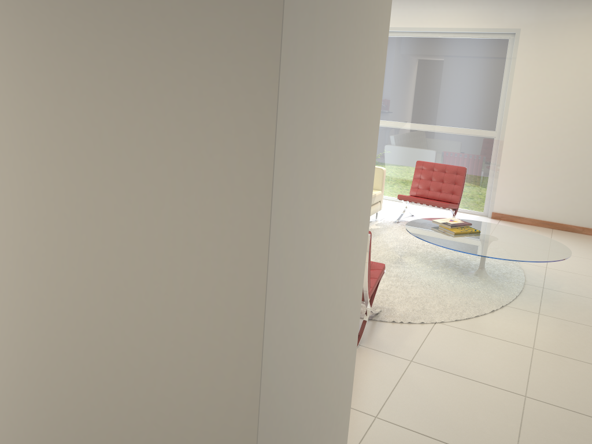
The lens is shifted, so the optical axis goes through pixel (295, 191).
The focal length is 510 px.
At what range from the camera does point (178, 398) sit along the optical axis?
1635 mm

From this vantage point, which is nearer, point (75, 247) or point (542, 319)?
point (75, 247)

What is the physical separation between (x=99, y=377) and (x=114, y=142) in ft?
2.78

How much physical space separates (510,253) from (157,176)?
3.84 metres

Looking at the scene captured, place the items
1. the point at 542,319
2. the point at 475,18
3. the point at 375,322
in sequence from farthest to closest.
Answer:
1. the point at 475,18
2. the point at 542,319
3. the point at 375,322

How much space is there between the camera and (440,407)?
291 cm

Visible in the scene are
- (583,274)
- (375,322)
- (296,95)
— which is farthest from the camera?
(583,274)

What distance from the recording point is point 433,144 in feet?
25.9

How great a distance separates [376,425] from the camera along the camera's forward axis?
2711 mm

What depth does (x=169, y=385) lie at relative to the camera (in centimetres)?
165

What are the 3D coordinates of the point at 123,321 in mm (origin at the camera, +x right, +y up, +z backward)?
(-575, -433, -1704)

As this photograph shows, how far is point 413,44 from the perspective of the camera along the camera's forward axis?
7833 millimetres

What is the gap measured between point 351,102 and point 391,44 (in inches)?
263

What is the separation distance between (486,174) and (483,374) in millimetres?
4840

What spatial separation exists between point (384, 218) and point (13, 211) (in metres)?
5.72

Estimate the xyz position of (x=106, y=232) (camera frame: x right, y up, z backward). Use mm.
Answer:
(-623, -134, -1680)

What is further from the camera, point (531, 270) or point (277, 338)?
point (531, 270)

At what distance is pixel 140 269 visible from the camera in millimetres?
1630

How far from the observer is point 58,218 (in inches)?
70.2

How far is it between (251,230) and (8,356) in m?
1.34

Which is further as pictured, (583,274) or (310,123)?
(583,274)

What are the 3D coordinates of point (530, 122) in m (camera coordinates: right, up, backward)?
(3.28, 0.97, -7.17)

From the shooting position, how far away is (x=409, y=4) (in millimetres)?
7701
